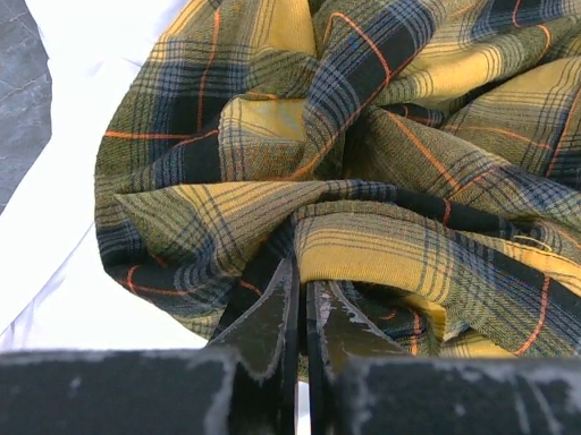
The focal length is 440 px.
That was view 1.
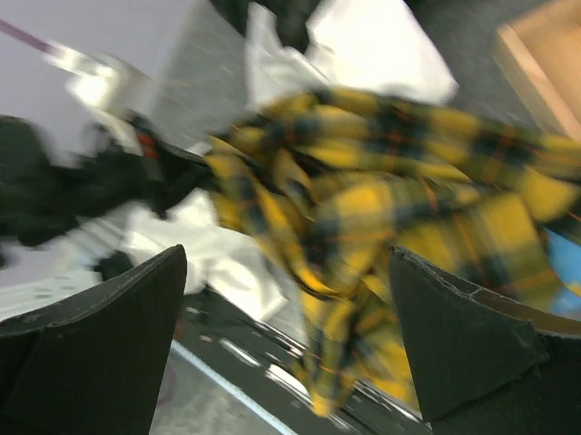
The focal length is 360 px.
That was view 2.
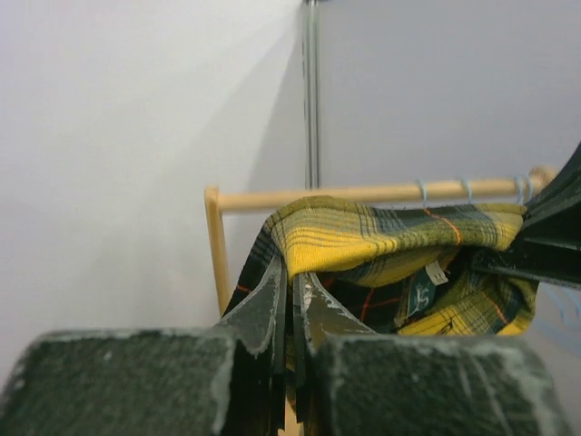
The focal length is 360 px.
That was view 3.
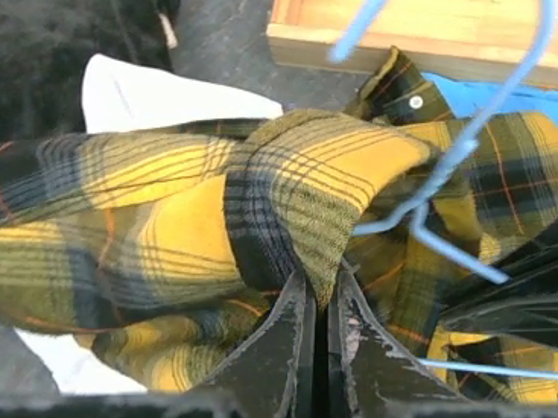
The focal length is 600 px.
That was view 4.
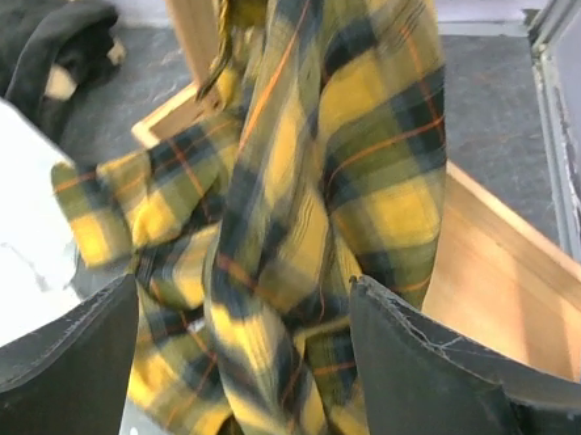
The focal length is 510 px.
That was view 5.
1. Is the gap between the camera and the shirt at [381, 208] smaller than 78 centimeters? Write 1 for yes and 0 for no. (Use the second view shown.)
1
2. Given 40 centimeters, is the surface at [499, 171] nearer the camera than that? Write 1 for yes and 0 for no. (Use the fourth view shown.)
0
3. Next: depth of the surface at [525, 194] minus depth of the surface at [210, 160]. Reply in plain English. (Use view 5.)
It's 9 centimeters deeper.
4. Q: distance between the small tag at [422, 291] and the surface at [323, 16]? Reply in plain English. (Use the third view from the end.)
Roughly 86 centimeters in a straight line.
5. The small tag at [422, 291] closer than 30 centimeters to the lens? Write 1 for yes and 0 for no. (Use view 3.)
1
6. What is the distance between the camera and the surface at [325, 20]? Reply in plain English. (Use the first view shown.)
19 centimeters from the camera.
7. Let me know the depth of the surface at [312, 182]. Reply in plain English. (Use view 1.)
Around 15 centimeters.
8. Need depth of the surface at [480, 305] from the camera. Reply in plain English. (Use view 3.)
The surface at [480, 305] sits about 22 centimeters away.
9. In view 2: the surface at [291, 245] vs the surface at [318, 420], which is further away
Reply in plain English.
The surface at [318, 420] is further away.
